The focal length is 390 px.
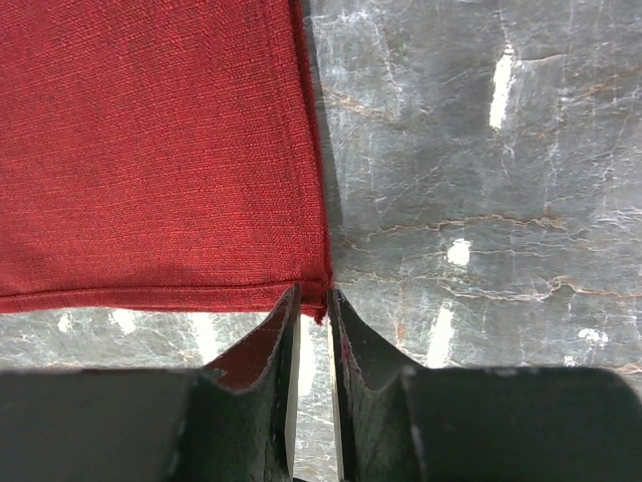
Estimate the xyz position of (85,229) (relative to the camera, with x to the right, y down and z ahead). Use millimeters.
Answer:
(-109, -6, 182)

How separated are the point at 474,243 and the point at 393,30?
7.4 centimetres

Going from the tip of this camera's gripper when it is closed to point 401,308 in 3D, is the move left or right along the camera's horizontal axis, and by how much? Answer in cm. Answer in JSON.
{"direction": "right", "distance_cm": 3.6}

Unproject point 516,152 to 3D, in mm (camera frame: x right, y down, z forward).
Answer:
(60, -27, 118)

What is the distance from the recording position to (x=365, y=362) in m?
0.080

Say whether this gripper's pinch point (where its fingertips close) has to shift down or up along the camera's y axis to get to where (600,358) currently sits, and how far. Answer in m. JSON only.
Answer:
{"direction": "down", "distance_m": 0.024}

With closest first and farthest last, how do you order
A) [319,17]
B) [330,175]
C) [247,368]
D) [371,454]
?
[371,454] → [247,368] → [319,17] → [330,175]

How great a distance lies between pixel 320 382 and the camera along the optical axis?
20.0 cm

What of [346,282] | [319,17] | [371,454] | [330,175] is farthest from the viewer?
[346,282]

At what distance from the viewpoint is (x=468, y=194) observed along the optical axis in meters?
0.129

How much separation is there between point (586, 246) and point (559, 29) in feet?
0.222

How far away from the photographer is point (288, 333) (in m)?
0.100

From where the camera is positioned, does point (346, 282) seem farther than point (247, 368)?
Yes

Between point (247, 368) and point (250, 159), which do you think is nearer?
point (247, 368)

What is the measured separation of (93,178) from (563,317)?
7.65 inches

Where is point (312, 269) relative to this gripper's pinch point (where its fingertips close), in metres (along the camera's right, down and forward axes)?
(-0.001, -0.010, 0.007)

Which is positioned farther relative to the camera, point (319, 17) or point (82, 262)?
point (82, 262)

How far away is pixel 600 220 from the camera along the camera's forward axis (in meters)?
0.122

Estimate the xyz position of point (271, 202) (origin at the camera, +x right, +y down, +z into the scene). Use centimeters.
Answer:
(-1.8, -1.5, 14.7)

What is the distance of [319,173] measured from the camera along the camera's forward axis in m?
0.137

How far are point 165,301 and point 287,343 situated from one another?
0.114 m

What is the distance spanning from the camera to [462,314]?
155mm

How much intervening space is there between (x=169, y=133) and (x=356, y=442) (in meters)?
0.126

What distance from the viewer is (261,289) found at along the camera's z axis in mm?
168

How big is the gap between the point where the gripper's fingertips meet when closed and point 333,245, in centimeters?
2.1

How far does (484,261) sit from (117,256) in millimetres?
161

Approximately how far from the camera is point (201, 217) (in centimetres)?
15.9
